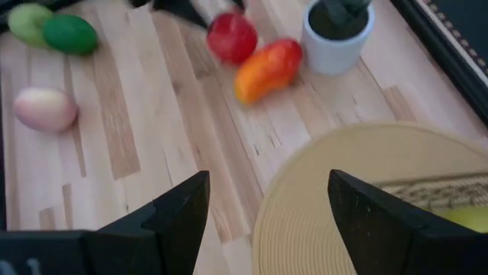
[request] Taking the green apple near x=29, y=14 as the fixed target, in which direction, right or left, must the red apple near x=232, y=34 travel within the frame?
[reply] left
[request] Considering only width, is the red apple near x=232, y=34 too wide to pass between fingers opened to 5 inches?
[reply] no
